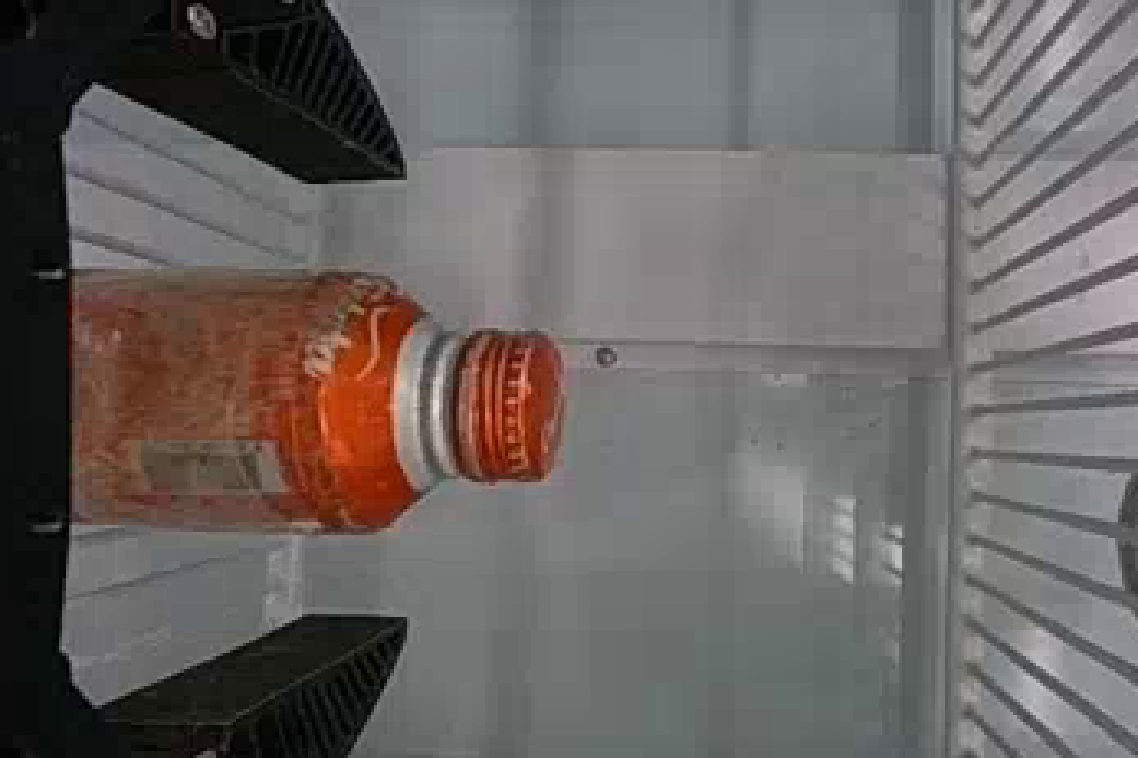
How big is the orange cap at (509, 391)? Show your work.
Physical size ≈ 3.3 cm
Edges: (509, 336), (509, 480)
Size in pixels = 480 - 336 = 144 px
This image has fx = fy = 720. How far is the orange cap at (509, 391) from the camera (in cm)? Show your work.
Distance = focal length × physical size / size in pixels = 720 × 3.3 / 144 = 16.5 cm
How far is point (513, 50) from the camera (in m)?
0.33
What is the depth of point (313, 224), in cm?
31.4
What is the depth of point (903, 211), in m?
0.30
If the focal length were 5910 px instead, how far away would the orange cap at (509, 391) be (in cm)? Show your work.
Distance = focal length × physical size / size in pixels = 5910 × 3.3 / 144 = 135.4 cm
